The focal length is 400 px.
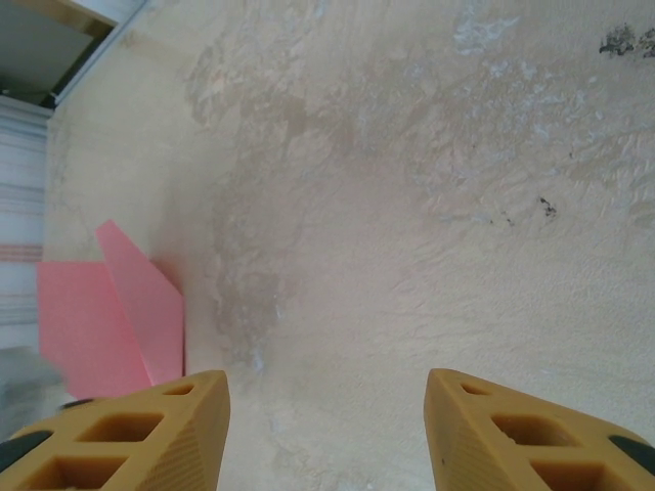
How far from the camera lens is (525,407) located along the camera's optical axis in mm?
73

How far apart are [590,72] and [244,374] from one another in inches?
11.10

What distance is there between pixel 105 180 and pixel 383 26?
41.5 cm

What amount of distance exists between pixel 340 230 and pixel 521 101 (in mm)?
122

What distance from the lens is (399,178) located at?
0.231m

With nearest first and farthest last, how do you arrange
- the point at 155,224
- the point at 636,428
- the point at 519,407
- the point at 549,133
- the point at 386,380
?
the point at 519,407, the point at 636,428, the point at 549,133, the point at 386,380, the point at 155,224

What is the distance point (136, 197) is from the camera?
0.449 meters

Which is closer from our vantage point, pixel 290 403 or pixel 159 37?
pixel 290 403

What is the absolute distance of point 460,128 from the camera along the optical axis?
209mm

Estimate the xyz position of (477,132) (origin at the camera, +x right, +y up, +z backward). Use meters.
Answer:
(0.077, 0.056, -0.203)

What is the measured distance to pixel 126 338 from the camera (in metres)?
0.372

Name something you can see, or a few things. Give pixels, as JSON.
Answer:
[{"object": "paper", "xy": [102, 327]}]

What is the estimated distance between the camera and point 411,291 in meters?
0.220

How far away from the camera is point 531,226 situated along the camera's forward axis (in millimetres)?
183

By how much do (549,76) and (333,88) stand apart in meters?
0.132

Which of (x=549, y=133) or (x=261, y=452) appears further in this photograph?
(x=261, y=452)

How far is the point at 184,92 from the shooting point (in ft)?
1.298

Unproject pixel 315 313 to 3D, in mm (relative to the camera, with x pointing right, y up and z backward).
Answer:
(-6, -46, -264)
